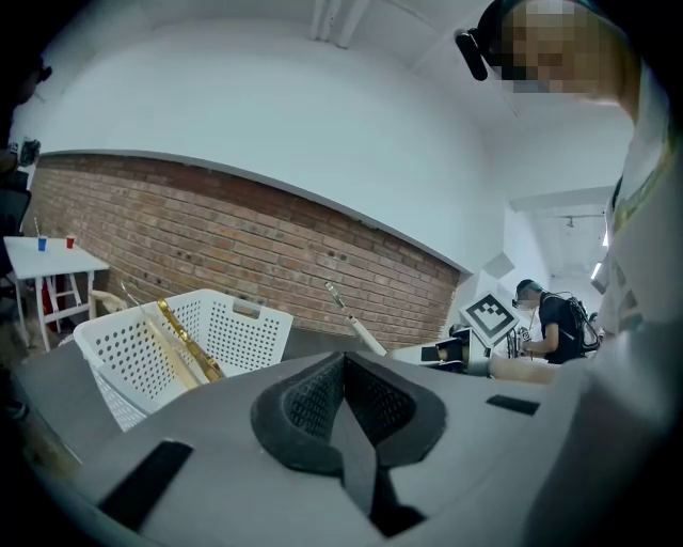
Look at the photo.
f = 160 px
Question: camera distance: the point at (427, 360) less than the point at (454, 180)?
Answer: yes

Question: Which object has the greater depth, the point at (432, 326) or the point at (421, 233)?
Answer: I think the point at (432, 326).

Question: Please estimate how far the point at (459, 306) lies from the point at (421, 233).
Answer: Straight line: 79 centimetres.

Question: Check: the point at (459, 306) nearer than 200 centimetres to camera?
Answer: yes

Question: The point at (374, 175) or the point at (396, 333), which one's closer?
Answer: The point at (374, 175), it seems.

